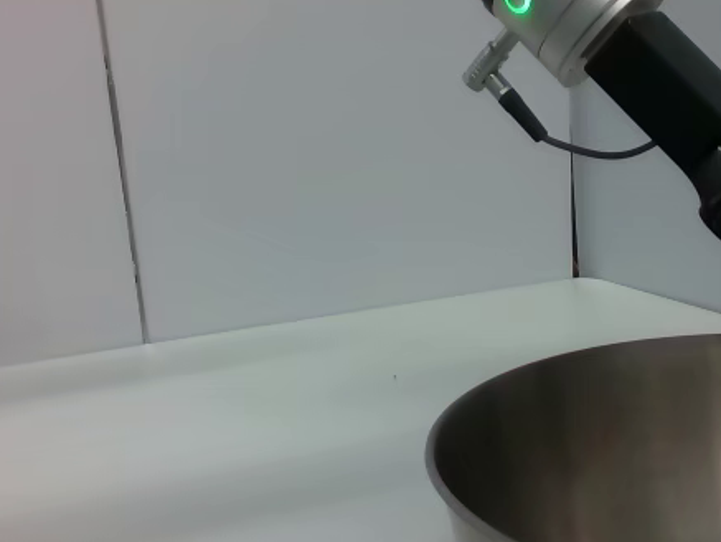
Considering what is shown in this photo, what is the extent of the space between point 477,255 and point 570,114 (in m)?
0.156

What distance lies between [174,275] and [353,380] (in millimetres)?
218

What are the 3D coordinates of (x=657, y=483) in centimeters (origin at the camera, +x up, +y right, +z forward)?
(-8.2, 11.5, 38.2)

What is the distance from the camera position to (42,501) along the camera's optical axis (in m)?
0.546

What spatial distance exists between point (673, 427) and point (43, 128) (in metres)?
0.572

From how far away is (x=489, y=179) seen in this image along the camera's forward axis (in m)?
0.911

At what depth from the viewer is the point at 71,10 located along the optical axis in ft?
2.555

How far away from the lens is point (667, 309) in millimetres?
826

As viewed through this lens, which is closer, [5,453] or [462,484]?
[462,484]

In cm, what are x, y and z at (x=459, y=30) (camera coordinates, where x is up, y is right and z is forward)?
(20.8, 8.6, 87.1)

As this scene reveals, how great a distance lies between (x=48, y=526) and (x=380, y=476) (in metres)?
0.170

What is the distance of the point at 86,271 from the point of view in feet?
2.706

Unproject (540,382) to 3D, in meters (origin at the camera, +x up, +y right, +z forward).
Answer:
(-0.042, 0.068, 0.372)

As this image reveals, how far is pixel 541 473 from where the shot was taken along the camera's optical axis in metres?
0.365

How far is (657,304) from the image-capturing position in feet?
2.783

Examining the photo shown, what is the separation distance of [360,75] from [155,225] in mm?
212

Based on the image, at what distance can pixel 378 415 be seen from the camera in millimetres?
630

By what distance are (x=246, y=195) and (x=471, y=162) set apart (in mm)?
206

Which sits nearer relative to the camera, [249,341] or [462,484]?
[462,484]

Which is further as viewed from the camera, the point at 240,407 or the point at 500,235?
the point at 500,235

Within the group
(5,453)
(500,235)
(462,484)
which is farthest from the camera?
(500,235)

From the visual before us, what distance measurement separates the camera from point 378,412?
634 mm

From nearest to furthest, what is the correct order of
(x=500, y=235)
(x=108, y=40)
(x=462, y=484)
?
(x=462, y=484) < (x=108, y=40) < (x=500, y=235)
